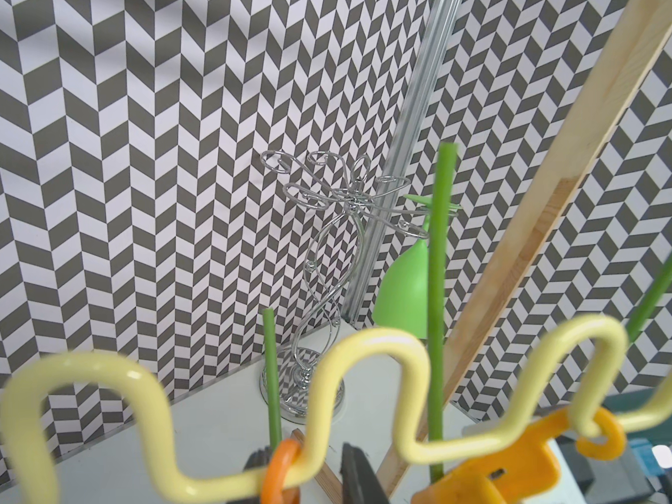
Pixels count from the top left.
How far ahead, along the approach direction, is the tall wooden rack at (547, 215) from the gripper fingers? Answer in a sentence.
Answer: It's 145 mm.
How big is the gap between the gripper tips and the small orange clothespin at (274, 486)? Tell me briefly.
Answer: 21 mm, roughly.
how much to nudge the hand left or right for the tall wooden rack at (547, 215)
Tell me briefly.
Answer: From here, 166 mm right.
